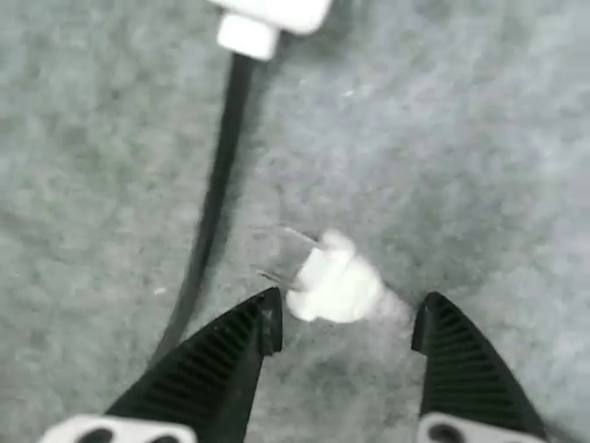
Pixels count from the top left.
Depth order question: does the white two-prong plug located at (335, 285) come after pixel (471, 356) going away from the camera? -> Yes
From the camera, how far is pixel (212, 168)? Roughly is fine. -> Approx. 113 millimeters
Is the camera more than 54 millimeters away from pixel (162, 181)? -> Yes
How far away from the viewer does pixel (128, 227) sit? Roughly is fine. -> Approx. 120 millimeters
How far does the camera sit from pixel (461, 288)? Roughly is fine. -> Approx. 136 millimeters
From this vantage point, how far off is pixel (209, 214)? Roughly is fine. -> Approx. 119 millimeters
